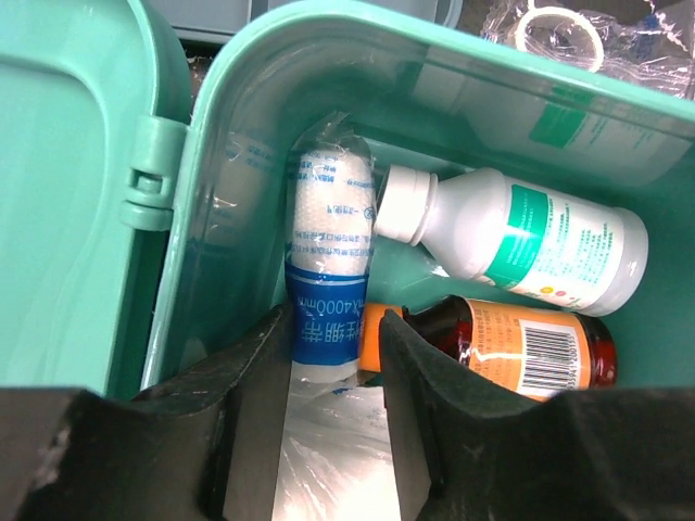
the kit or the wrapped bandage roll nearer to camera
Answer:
the kit
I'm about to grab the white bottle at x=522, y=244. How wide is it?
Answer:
3.8 cm
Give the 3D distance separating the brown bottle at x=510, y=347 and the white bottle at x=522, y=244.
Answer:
4.0 cm
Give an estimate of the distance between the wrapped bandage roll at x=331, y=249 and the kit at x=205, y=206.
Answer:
7.6 cm
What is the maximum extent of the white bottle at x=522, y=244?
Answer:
9.9 cm
